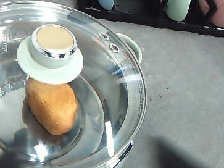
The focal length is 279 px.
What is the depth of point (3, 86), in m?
0.409
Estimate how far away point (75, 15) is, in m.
0.395
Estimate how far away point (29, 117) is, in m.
0.402
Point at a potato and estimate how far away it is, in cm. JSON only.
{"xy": [52, 105], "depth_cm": 34.4}
